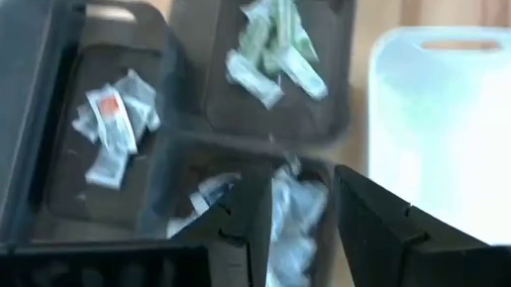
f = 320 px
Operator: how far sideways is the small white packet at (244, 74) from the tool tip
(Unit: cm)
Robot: Left 4.0 cm
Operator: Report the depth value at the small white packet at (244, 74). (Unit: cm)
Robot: 29.2 cm
